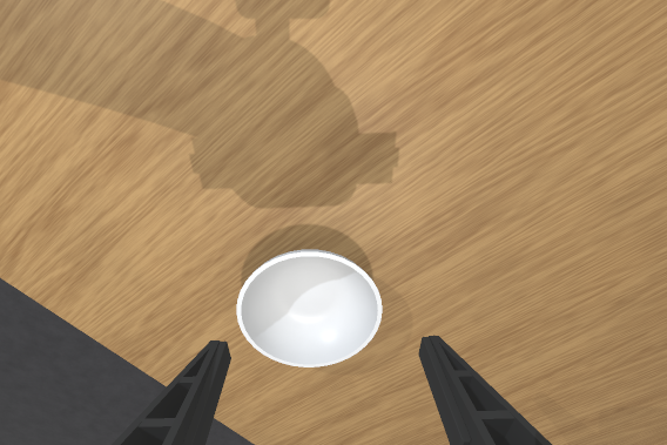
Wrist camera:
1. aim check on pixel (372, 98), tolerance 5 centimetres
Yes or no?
no
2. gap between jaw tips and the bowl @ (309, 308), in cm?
About 14.2 centimetres straight-line.
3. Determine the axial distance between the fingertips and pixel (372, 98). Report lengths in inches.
Pixel (372, 98) is 5.0 inches ahead.
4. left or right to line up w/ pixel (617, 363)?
Pretty sure it's right.
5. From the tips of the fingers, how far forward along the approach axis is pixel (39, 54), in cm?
Roughly 12.5 centimetres ahead of the tips.
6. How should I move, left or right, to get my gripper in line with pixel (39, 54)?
Pretty sure it's left.
